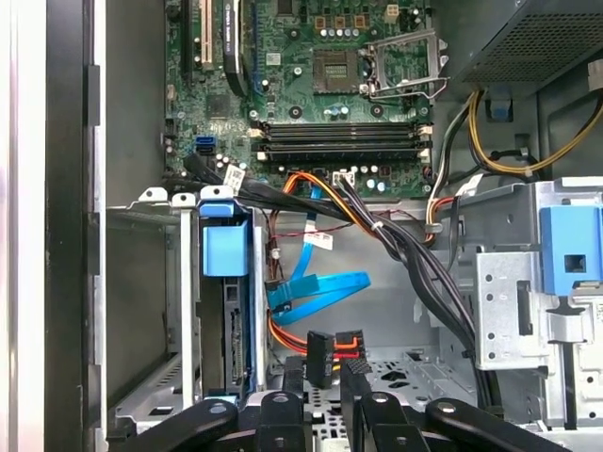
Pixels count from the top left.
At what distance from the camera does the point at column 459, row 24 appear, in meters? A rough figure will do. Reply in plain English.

From where the picture was taken, the point at column 459, row 24 is about 0.30 m away.

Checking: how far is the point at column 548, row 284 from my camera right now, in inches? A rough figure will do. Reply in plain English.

From the lens, the point at column 548, row 284 is about 7 in away.

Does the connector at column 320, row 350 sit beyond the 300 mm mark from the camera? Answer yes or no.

no

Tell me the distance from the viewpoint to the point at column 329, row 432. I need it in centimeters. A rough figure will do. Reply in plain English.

The point at column 329, row 432 is at a depth of 19 cm.

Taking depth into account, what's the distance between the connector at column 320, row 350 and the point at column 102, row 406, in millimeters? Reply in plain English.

Taking depth into account, the connector at column 320, row 350 and the point at column 102, row 406 are 113 mm apart.

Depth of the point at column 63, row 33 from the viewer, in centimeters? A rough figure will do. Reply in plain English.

The distance between the lens and the point at column 63, row 33 is 18 cm.

